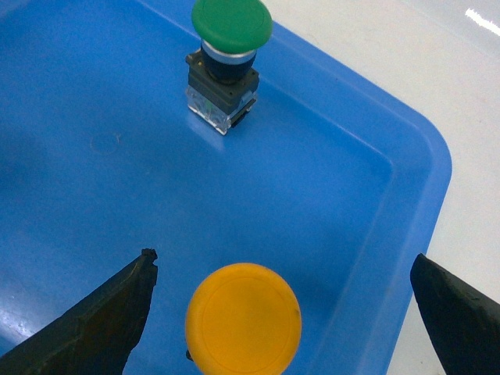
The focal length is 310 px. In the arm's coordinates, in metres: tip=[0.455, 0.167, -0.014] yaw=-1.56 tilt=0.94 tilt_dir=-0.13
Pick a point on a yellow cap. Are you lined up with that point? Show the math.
Yellow cap: at (244, 317)
Going straight down, the gripper lands at: (278, 269)
Offset right in the image: about -0.011 m
Offset up in the image: about -0.016 m
Image right, in the arm's axes = (cos(yaw), sin(yaw)) = (cos(-1.56), sin(-1.56)) = (0.011, -1.000)
Image up, in the arm's axes = (-sin(yaw), cos(yaw)) = (1.000, 0.011)
Move = offset right * image right + offset up * image up = -0.011 * (0.011, -1.000) + (-0.016) * (1.000, 0.011) = (-0.016, 0.011) m
Target = tip + move = (0.455, 0.167) + (-0.016, 0.011) = (0.439, 0.178) m
Length of the move = sqrt((-0.016)^2 + 0.011^2) = 0.019 m
Lined up (within 0.02 m)? 0.019 < 0.02, so yes
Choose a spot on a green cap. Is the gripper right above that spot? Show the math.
Green cap: at (232, 20)
Going straight down, the gripper lands at: (278, 269)
Offset right in the image: about -0.022 m
Offset up in the image: about 0.110 m
Image right, in the arm's axes = (cos(yaw), sin(yaw)) = (cos(-1.56), sin(-1.56)) = (0.011, -1.000)
Image up, in the arm's axes = (-sin(yaw), cos(yaw)) = (1.000, 0.011)
Move = offset right * image right + offset up * image up = -0.022 * (0.011, -1.000) + 0.110 * (1.000, 0.011) = (0.110, 0.023) m
Target = tip + move = (0.455, 0.167) + (0.110, 0.023) = (0.565, 0.190) m
Length of the move = sqrt(0.110^2 + 0.023^2) = 0.112 m
Lined up (within 0.02 m)? 0.112 >= 0.02, so no
